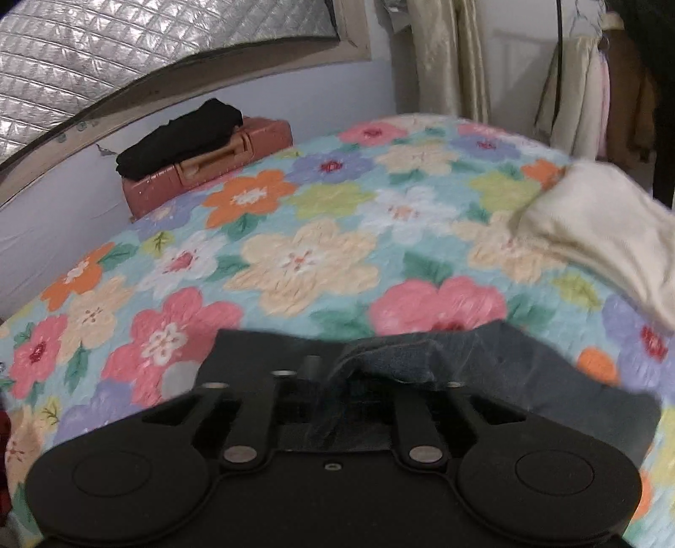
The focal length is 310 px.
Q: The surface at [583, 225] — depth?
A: about 11.5 in
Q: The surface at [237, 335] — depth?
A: about 11.4 in
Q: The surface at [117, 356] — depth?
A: about 11.8 in
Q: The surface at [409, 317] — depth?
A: about 11.3 in
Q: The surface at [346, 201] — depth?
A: about 17.6 in
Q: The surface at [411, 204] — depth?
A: about 16.6 in
